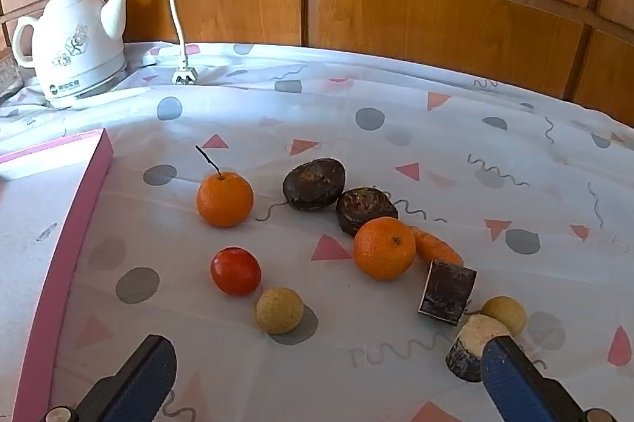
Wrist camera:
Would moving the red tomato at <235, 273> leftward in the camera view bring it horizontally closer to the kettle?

Yes

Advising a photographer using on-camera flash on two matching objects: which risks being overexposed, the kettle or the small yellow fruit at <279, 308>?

The small yellow fruit

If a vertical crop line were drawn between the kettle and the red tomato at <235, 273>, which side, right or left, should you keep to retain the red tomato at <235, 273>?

Right

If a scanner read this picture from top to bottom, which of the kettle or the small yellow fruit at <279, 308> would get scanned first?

The kettle

